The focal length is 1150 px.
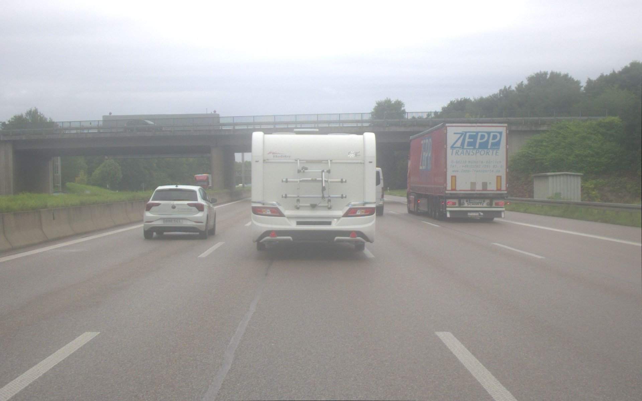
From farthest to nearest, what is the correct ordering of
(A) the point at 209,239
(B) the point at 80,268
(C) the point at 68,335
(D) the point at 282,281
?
(A) the point at 209,239 → (B) the point at 80,268 → (D) the point at 282,281 → (C) the point at 68,335

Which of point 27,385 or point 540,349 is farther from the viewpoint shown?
point 540,349

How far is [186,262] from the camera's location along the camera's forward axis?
861 inches

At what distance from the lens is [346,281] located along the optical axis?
18.0 m

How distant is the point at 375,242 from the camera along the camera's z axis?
21.1 m

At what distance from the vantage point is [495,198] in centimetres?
4515

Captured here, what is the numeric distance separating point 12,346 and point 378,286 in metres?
7.60

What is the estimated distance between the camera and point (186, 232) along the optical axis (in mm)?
28784

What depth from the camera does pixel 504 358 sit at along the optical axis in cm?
996

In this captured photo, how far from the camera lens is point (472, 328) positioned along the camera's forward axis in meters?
12.1

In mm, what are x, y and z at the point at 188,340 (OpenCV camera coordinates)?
(-1255, 1374, 11047)

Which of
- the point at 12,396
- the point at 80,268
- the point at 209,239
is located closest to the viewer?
the point at 12,396

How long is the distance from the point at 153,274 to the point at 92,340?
7.82 metres

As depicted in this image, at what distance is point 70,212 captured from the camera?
31296 mm

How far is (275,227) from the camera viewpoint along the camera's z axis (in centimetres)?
2105

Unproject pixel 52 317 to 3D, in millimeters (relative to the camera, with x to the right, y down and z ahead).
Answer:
(-2963, 1342, 12739)

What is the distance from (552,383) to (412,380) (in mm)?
1077

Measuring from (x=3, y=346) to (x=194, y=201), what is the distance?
18400 mm

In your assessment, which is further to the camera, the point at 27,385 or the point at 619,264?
the point at 619,264

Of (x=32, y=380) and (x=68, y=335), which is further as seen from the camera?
(x=68, y=335)

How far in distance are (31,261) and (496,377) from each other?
14397mm

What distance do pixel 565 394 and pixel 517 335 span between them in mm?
3279

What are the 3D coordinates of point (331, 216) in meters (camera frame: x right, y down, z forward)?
(0.23, 0.37, 21.09)
